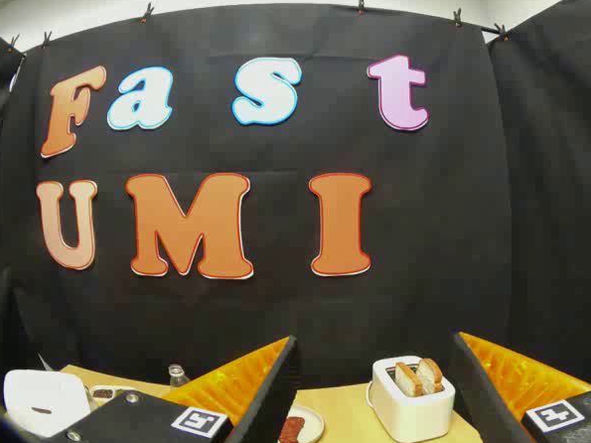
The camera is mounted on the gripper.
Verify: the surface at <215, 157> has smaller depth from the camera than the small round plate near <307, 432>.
No.

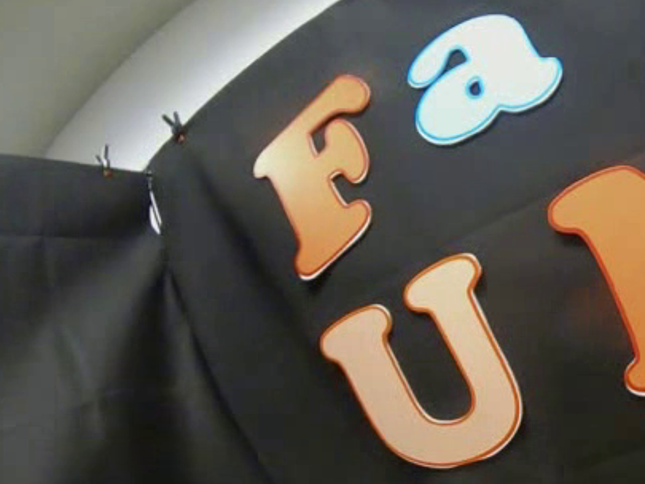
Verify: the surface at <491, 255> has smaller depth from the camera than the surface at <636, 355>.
No.

